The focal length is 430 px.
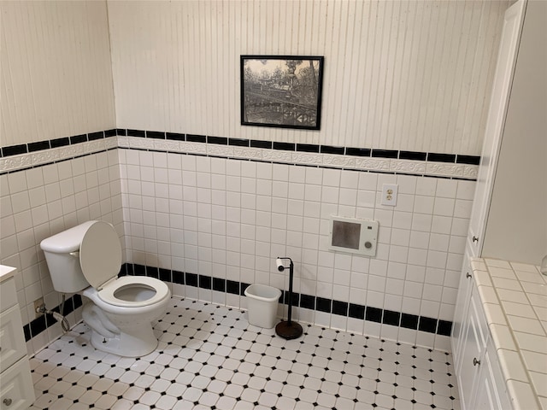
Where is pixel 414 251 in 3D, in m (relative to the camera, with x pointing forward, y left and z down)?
(2.77, -0.91, 0.30)

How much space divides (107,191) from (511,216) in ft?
8.67

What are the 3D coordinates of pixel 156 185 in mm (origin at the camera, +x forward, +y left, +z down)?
(3240, 882, -145)

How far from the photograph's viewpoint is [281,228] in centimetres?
302

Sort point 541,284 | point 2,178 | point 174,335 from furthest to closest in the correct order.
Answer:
point 174,335 > point 2,178 > point 541,284

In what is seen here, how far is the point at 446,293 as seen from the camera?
2.77 metres

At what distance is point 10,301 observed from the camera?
2.00 m

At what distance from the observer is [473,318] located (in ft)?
6.67

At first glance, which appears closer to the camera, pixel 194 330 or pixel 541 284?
pixel 541 284

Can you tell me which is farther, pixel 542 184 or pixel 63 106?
pixel 63 106

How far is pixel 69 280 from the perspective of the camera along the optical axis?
8.66 feet

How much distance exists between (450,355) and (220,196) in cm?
191

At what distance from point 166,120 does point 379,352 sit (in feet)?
7.15

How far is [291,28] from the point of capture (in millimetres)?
2637

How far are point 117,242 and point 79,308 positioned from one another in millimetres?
611

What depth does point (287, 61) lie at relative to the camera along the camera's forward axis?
106 inches

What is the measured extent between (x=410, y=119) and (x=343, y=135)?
42cm

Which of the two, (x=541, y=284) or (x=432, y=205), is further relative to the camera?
(x=432, y=205)

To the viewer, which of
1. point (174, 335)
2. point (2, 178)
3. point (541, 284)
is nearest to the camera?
point (541, 284)

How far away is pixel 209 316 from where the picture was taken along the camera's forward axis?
321 cm

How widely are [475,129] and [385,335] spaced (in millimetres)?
1495

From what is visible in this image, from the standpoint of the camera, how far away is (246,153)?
295 cm

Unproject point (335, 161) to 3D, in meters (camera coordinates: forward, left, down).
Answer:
(2.77, -0.40, -0.28)
